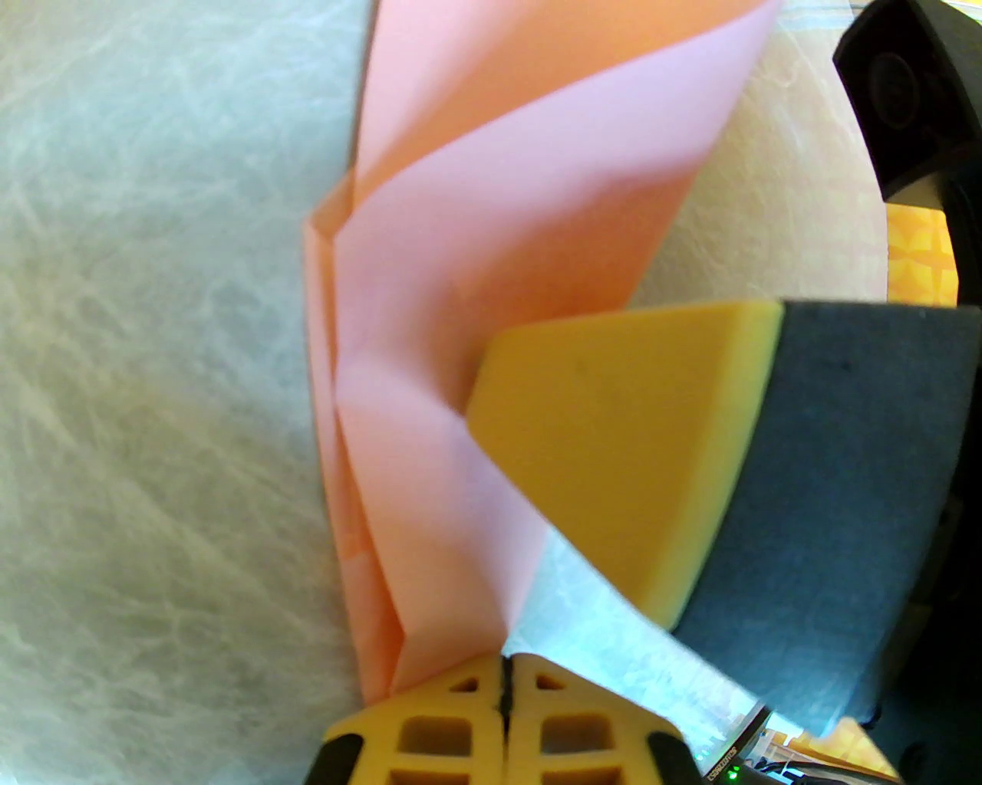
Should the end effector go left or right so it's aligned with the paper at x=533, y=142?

Right.

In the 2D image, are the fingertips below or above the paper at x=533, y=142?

Below.

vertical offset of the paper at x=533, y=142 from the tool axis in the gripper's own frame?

Up: 8.7 centimetres.

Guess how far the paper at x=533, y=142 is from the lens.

6.9 centimetres.

